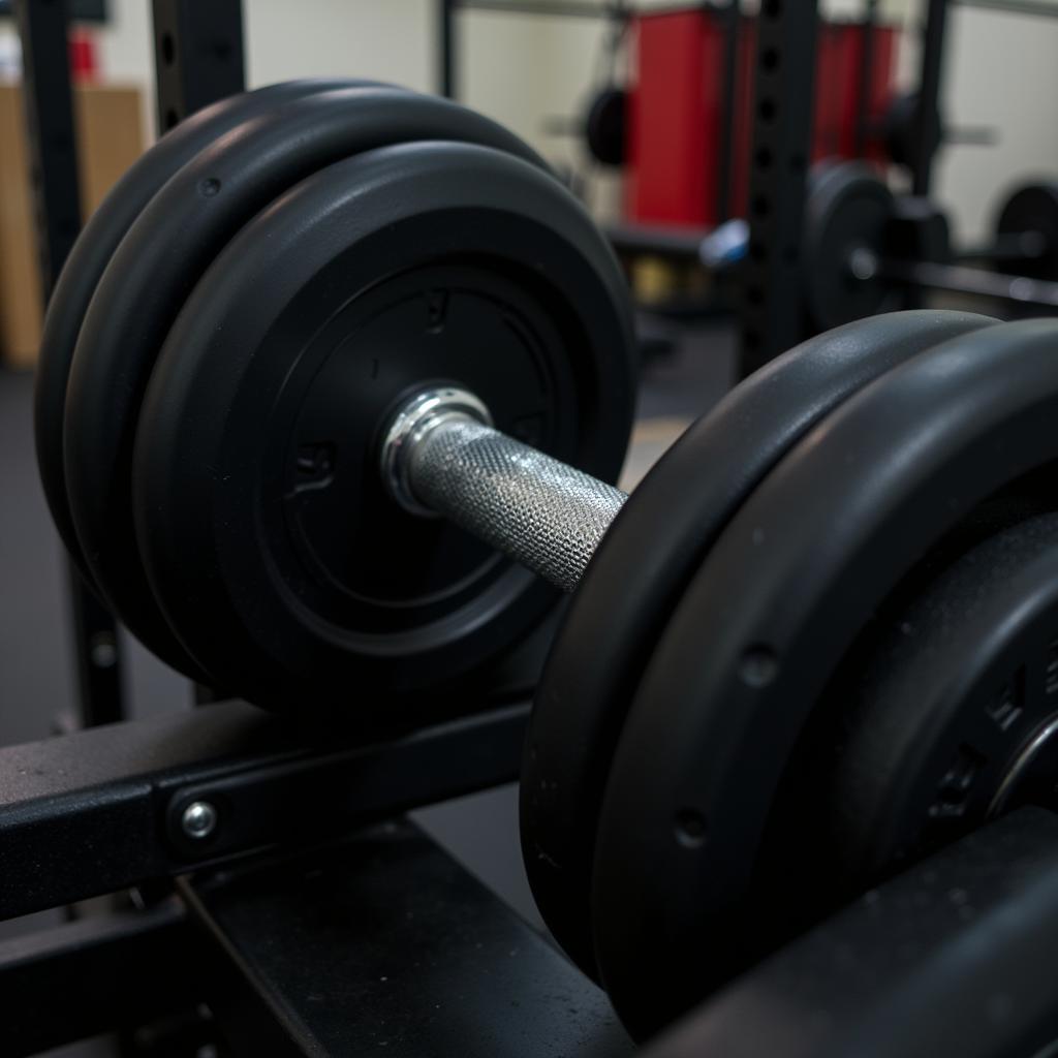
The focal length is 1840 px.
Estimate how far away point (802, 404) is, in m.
0.467
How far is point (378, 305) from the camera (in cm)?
64.8
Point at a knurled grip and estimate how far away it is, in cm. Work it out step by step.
Location: (514, 497)
Opposite edges: (411, 444), (598, 541)
Apparent span = sqrt((598 - 411)^2 + (541 - 444)^2) = 211 px
Physical span ≈ 7.2 cm
Distance from the camera = focal length * physical span / apparent span = 1840 * 7.2 / 211 = 62.8 cm
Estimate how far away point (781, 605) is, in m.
0.438
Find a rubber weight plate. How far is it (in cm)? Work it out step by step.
Location: (658, 586)
Opposite edges: (526, 867), (860, 321)
Apparent span = sqrt((860 - 526)^2 + (867 - 321)^2) = 640 px
Physical span ≈ 16.3 cm
Distance from the camera = focal length * physical span / apparent span = 1840 * 16.3 / 640 = 46.9 cm
